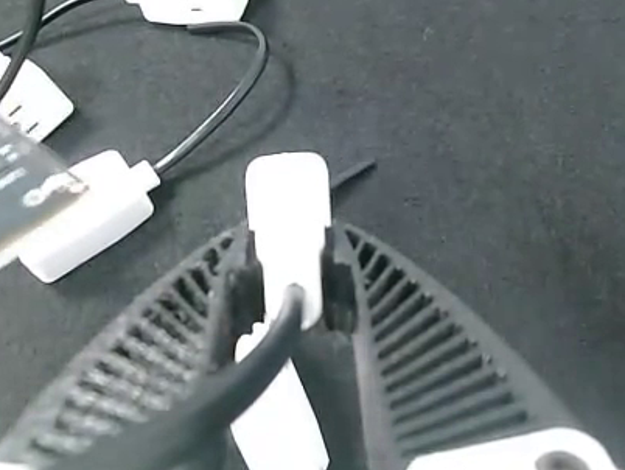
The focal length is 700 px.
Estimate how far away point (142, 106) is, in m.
0.305
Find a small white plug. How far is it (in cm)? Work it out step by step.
Position in the image: (115, 204)
Opposite edges: (22, 260), (146, 164)
Span in pixels = sqrt((146 - 22)**2 + (260 - 164)**2) = 157 px
Physical span ~ 5.4 cm
Depth = focal length * physical span / span in pixels = 700 * 5.4 / 157 = 24.1 cm
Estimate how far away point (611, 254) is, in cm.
22.8
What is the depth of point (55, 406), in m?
0.085
